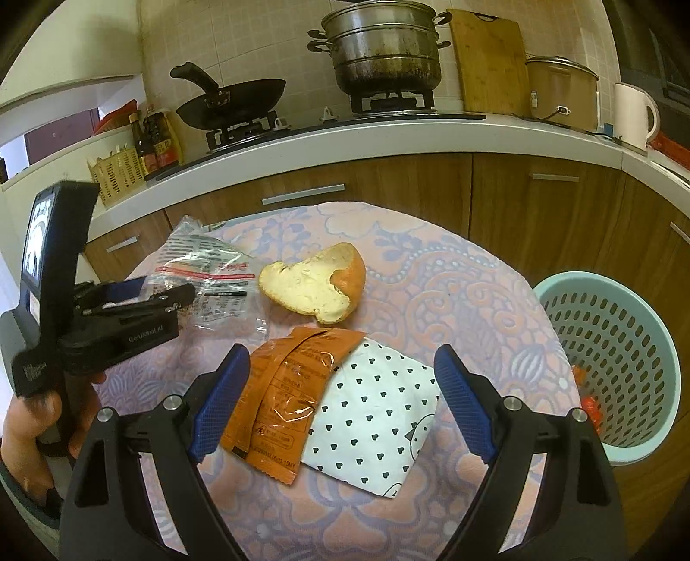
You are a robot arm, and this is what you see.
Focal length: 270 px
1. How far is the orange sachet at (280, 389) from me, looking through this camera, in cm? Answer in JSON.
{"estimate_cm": 13.0}
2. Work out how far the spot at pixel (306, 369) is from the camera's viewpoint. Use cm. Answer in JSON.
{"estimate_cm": 13.6}
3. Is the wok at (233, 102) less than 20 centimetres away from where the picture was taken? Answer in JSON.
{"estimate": false}
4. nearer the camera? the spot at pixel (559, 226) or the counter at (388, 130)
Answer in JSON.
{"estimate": "counter at (388, 130)"}
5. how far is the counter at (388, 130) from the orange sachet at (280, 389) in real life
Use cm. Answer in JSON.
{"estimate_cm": 37.5}
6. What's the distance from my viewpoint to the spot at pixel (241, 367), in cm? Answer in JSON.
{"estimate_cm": 10.2}
